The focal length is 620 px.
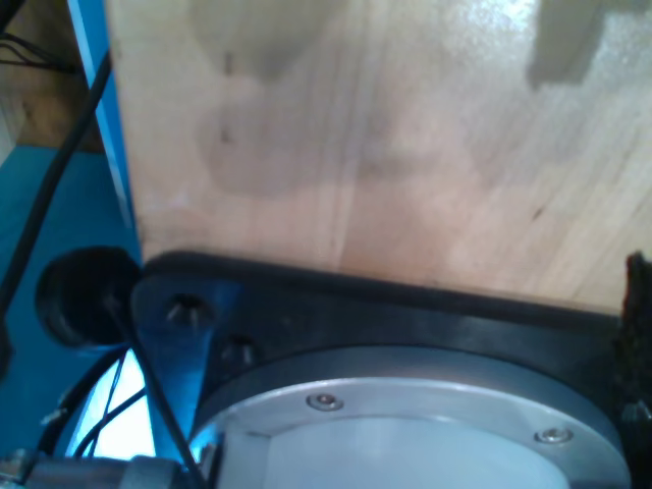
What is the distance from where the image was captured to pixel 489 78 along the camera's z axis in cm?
10.0

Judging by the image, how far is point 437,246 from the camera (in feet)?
0.417

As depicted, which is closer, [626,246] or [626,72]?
[626,72]

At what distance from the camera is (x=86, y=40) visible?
804 mm

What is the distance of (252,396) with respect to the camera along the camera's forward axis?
0.143 m

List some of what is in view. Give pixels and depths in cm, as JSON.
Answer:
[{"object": "pale wooden board", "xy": [357, 133], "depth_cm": 10.9}, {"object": "black mount", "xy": [387, 317], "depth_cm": 13.6}]

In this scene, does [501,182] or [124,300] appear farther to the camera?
[124,300]

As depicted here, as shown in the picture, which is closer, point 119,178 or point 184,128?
point 184,128

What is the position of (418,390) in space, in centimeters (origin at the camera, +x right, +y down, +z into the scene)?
(2.1, 3.1, 13.6)

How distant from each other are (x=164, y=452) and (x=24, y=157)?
3.814ft

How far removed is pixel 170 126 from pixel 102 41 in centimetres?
80.2

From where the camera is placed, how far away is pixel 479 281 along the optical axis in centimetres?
13.4

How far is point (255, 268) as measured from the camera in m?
0.136

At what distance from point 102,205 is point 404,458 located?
104.6 cm

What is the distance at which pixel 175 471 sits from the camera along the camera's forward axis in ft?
0.496

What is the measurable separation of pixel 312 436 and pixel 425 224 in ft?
0.186

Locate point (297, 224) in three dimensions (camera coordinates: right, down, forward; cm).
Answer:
(-0.5, -0.5, 12.6)

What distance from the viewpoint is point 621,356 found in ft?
0.435
